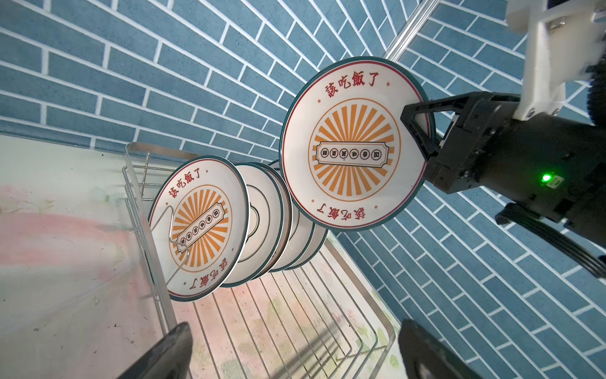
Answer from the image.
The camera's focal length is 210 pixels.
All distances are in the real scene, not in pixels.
how far between the spot at pixel <98, 257> and the spot at pixel <281, 212>
About 0.250 meters apart.
Is the spot at pixel <467, 333> located more distant from the camera compared to the spot at pixel <98, 257>?
yes
What's the distance from my viewpoint to the spot at pixel <103, 281>?
Estimated at 0.268 meters.
At what distance from the camera does the spot at pixel <252, 334> appear?
It's 0.329 meters away.
What depth does the camera see the spot at pixel <375, 33> at?
Somewhere near 0.592 meters.
How far does the camera sit from the spot at pixel <281, 212>?
Maybe 0.303 meters.
Can you tell how far the spot at pixel <262, 273> is from the camera?
The depth is 0.300 meters.
